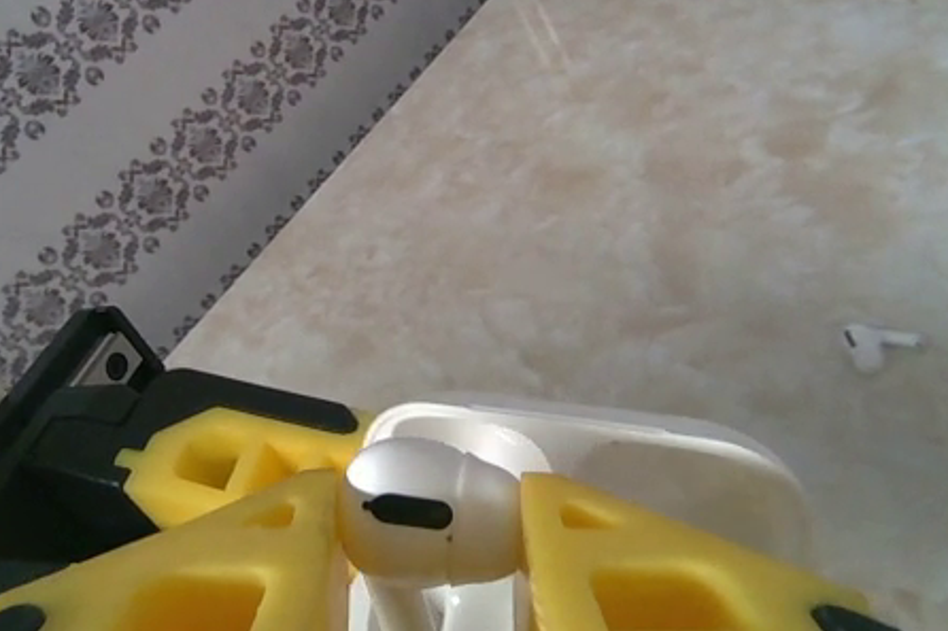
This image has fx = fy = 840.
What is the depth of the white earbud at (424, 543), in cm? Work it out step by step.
Real size ≈ 1.7 cm
Edge pixels: (345, 472), (468, 583)
Size in pixels = √((468 - 345)² + (583 - 472)²) = 166 px
Distance = focal length · real size / size in pixels = 840 · 1.7 / 166 = 8.6 cm
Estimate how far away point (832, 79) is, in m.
0.52
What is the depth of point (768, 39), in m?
0.57
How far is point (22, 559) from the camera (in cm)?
13.9
